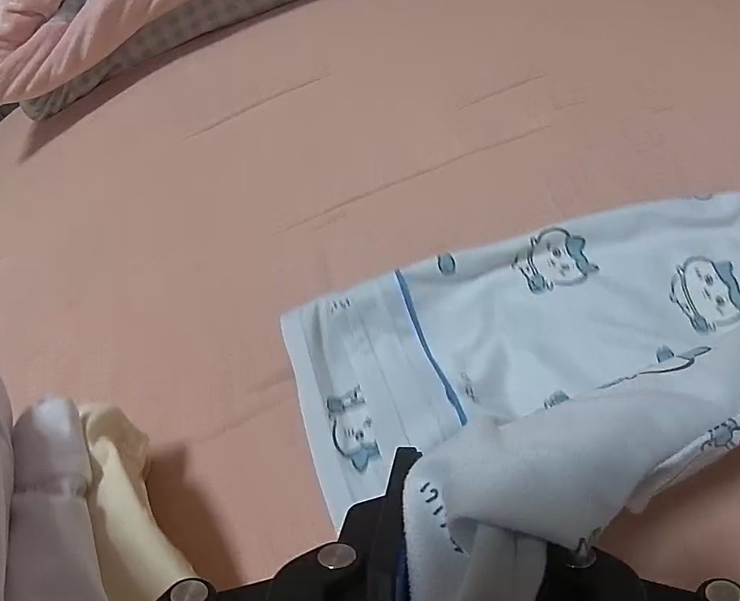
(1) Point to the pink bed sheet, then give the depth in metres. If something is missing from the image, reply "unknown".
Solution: column 303, row 152, 0.336 m
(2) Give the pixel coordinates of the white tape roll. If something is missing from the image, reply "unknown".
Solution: unknown
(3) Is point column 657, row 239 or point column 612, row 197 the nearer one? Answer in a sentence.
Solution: That would be point column 657, row 239.
